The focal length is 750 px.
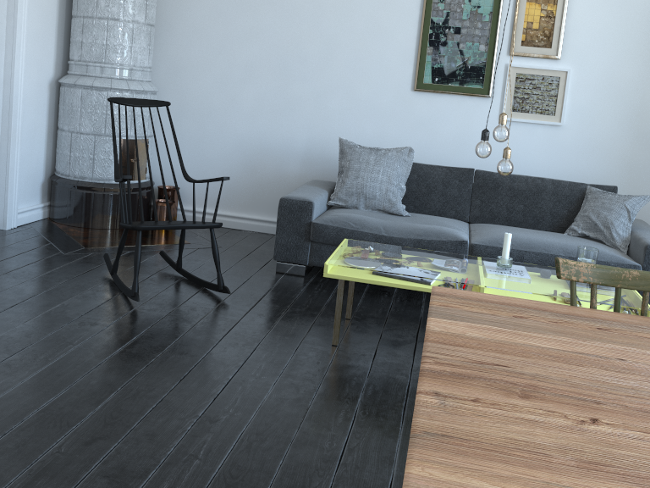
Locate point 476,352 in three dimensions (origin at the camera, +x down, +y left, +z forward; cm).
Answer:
(21, -29, 147)

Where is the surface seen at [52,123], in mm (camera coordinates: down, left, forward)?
(-896, 2035, 5455)

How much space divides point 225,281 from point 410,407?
175 cm

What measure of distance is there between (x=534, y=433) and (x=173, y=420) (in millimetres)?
1734

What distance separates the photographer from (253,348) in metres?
3.38

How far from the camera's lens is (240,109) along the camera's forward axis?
18.7ft

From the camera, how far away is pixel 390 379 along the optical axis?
3.20 metres

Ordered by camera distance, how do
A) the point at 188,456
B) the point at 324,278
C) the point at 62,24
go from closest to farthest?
the point at 188,456, the point at 324,278, the point at 62,24

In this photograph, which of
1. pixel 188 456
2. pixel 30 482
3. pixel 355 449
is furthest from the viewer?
pixel 355 449

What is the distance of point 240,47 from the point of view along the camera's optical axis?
221 inches

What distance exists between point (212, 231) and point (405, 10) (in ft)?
7.92

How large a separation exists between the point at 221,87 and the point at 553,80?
8.13ft

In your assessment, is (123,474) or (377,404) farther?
(377,404)

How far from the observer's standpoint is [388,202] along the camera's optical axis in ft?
16.1

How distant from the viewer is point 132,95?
17.3 feet

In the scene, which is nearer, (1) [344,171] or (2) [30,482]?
(2) [30,482]

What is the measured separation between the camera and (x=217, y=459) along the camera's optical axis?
7.90 ft

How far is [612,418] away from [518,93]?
4.42 meters

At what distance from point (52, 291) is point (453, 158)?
9.84 ft

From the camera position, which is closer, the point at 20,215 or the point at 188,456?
the point at 188,456

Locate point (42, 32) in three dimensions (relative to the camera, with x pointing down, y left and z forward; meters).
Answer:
(-1.49, 2.00, 5.13)

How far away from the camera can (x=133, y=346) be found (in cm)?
326

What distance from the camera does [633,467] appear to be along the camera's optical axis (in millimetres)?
1068
